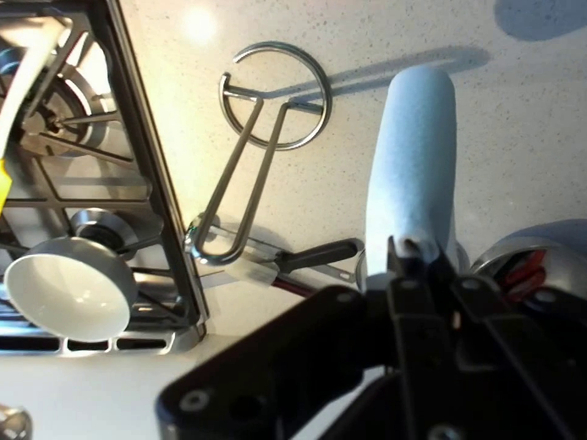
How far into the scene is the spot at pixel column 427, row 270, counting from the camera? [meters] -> 0.142
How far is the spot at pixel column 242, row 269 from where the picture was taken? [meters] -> 0.728
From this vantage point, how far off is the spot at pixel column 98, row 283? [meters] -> 0.703
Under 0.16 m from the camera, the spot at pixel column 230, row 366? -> yep
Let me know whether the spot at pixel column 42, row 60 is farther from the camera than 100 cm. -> nope
